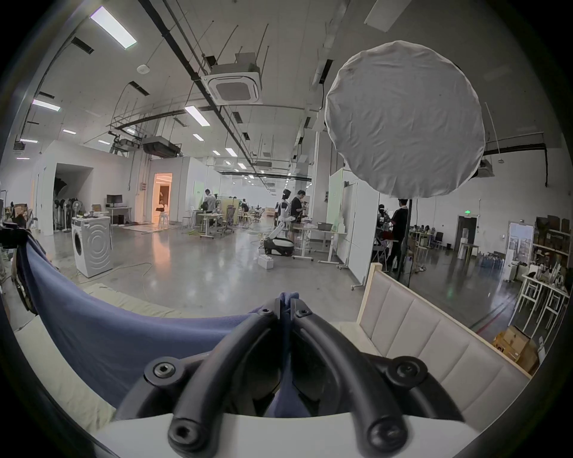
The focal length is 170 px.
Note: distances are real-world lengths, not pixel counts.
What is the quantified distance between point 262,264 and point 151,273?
6.536 feet

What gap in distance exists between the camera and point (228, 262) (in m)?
3.19

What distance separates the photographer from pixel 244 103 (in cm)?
280.7

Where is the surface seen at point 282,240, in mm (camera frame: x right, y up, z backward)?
(-104, -260, -3993)

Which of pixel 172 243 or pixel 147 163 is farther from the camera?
pixel 147 163

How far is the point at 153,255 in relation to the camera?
2.85 metres

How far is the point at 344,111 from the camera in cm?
67.4

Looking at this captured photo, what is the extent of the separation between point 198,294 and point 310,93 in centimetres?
507.8

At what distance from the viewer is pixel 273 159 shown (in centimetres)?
747.3

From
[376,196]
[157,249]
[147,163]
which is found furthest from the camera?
[147,163]

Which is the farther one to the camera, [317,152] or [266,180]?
[266,180]

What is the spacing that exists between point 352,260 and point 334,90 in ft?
9.75

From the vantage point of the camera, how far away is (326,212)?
5.73 m

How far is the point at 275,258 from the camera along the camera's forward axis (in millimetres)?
3763

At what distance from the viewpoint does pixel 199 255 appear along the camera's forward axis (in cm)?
334.1

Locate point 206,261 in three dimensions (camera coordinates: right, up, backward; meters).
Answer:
(-1.588, -0.638, -3.082)

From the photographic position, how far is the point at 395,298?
61.5cm

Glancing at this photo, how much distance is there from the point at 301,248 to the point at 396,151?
3740mm

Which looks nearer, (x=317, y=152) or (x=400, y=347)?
(x=400, y=347)

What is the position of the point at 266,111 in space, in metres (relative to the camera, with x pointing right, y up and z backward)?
(-0.796, 4.552, -5.541)

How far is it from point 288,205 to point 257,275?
6.201 ft

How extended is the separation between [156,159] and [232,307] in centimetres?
758.9

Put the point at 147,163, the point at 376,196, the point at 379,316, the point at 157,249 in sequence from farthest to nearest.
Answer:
the point at 147,163 > the point at 157,249 > the point at 376,196 > the point at 379,316
